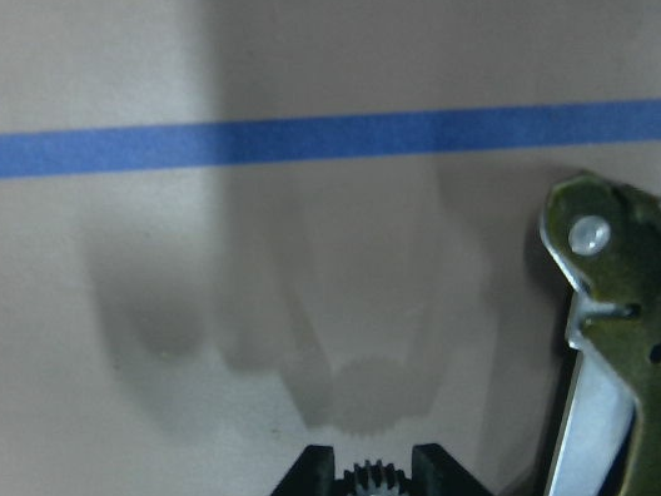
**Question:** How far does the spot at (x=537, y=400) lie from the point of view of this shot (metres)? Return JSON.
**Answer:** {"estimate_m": 0.178}

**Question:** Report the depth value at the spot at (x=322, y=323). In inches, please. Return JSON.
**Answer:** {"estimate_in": 6.4}

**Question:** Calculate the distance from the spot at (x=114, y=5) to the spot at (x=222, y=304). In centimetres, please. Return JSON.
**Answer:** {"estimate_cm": 7.7}

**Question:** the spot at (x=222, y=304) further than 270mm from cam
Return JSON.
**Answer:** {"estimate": false}

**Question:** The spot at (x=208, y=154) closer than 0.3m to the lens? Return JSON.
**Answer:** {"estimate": true}

